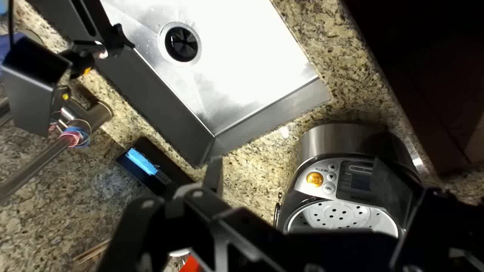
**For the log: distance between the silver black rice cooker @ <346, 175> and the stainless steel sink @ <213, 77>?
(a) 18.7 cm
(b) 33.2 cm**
b

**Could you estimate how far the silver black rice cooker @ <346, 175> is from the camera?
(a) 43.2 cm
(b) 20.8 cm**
a

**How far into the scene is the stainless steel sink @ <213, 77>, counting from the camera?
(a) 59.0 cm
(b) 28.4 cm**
a

